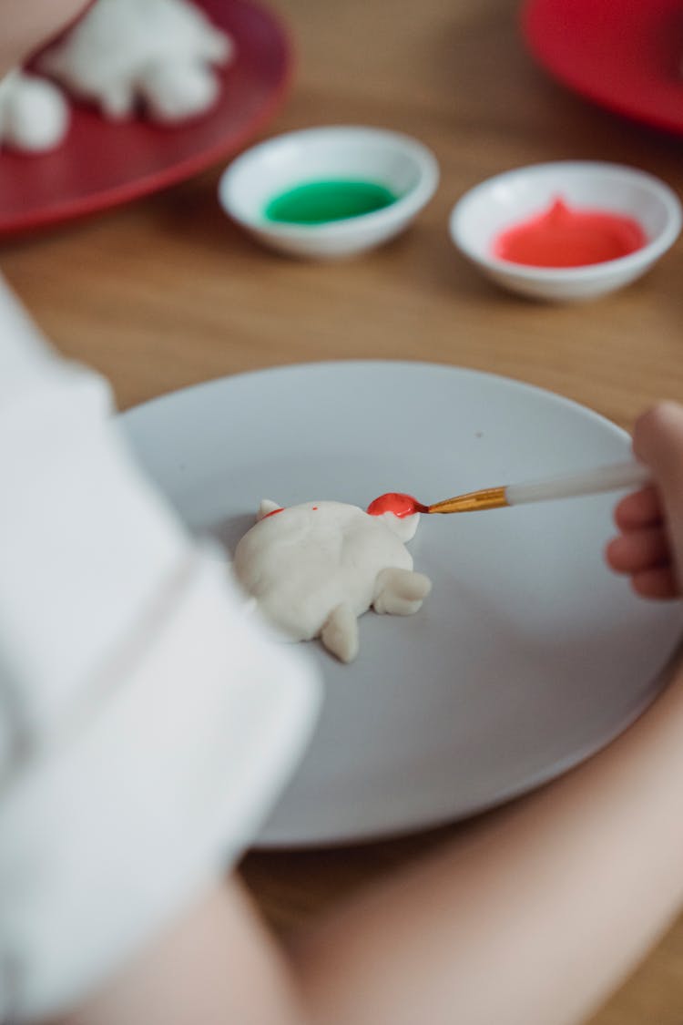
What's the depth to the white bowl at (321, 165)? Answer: Somewhere near 78.7 cm.
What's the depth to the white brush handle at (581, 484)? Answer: Somewhere near 54.9 cm.
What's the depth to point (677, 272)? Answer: Somewhere near 70.2 cm.
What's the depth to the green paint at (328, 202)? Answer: Somewhere near 76.9 cm.
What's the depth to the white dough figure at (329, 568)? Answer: Somewhere near 57.4 cm.
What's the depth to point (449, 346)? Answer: Somewhere near 69.0 cm.
